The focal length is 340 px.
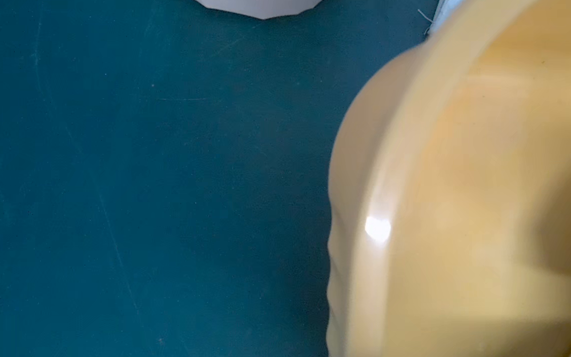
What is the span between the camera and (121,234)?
0.197 m

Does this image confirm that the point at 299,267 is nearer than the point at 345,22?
Yes

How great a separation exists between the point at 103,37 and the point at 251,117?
95 mm

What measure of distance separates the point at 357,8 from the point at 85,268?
8.53 inches

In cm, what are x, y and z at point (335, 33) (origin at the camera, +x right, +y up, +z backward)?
(3.6, 9.3, -22.4)

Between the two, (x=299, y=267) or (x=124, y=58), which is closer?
(x=299, y=267)

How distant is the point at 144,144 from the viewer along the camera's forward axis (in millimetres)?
207

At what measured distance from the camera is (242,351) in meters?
0.186

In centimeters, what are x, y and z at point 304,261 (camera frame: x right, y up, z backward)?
(1.3, -4.4, -19.5)

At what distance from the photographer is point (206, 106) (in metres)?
0.212

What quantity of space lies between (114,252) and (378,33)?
0.201 metres

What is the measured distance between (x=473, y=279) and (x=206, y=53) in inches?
7.51

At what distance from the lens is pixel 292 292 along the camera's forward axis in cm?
19.1

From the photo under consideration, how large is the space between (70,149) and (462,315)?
21.2 centimetres

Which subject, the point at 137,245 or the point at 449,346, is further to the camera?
the point at 137,245

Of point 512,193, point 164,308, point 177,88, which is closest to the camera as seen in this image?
point 512,193

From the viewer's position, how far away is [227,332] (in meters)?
0.187

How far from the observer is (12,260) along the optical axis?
0.195m

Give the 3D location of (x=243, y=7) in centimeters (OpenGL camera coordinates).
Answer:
(-2.4, 10.0, -21.5)

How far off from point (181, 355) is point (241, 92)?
13.6 centimetres

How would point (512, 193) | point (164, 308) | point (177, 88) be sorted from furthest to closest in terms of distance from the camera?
point (177, 88) → point (164, 308) → point (512, 193)

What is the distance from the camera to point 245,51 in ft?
0.722

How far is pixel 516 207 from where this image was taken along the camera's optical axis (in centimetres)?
12.9
